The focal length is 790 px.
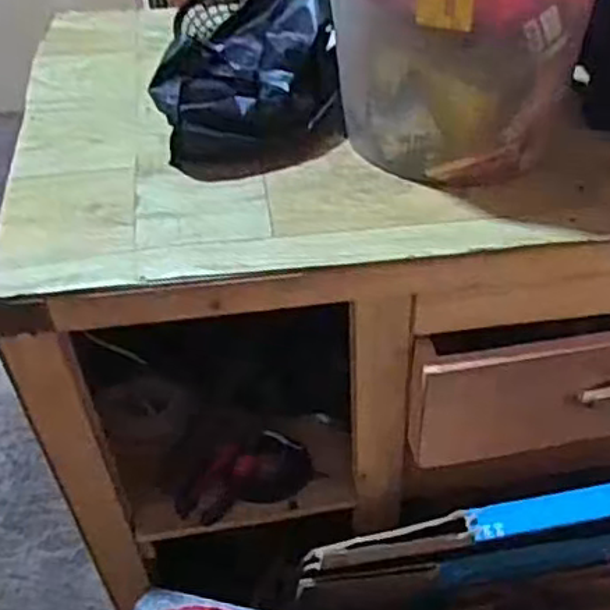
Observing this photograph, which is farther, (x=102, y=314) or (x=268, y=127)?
(x=268, y=127)

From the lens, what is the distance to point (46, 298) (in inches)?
25.16

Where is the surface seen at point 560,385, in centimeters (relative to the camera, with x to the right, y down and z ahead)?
(24.3, 7.6, 72.0)

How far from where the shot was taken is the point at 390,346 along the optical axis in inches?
28.34

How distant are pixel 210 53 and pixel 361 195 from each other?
20.0 centimetres

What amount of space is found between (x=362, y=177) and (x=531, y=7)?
21.1cm

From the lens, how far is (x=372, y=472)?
844 mm

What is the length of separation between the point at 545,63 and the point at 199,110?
301 millimetres

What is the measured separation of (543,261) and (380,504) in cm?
36.1

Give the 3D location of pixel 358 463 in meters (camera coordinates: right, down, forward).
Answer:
(0.058, 0.170, 0.834)

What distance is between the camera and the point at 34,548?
1690 millimetres

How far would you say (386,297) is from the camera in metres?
0.684

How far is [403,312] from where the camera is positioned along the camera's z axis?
0.696m

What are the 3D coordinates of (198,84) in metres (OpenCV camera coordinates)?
(-0.089, -0.192, 0.747)

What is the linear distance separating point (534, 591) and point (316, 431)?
0.312 m

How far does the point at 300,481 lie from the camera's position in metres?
0.879

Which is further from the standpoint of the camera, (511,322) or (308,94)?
(308,94)

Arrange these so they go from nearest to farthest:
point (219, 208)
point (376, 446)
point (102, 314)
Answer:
point (102, 314) < point (219, 208) < point (376, 446)

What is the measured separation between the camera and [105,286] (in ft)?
2.120

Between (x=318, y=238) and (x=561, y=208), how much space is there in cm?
22.1

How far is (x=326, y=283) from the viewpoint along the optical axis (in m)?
0.670

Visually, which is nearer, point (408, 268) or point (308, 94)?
point (408, 268)

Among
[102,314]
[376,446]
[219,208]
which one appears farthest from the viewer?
[376,446]
